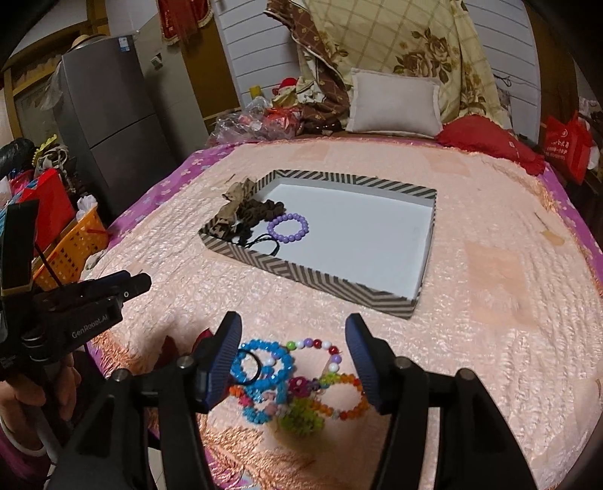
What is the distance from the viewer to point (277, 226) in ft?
1.24

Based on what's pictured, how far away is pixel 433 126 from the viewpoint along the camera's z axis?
67.3 cm

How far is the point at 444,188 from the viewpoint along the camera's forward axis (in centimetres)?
37.0

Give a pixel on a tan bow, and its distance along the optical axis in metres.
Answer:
[233,204], 0.376 metres

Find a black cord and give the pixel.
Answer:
(262,239)

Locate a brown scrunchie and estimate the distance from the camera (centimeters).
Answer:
(263, 210), 38.1 centimeters

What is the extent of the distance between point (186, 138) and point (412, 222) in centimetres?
181.3

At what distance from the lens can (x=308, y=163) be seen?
562mm

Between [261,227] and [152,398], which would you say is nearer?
[152,398]

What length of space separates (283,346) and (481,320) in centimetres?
22.2

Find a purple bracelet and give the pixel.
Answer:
(288, 228)

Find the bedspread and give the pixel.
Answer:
[490,264]

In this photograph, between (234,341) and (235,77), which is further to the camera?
(235,77)

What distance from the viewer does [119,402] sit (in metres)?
0.05

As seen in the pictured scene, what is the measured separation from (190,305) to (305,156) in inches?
19.58

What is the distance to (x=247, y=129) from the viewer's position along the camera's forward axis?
3.248ft

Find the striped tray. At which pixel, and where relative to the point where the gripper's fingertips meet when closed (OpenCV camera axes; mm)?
(312, 276), offset (23, -17, 122)

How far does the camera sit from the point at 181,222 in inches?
19.14

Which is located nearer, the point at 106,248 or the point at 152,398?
the point at 152,398

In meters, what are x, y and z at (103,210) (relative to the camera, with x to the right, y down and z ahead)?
(-1.220, -0.312, 1.112)

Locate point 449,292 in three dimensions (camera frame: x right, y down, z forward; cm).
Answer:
(18.5, 4.0, 22.1)

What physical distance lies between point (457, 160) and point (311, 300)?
1.732 ft

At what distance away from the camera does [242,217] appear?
38.4 cm
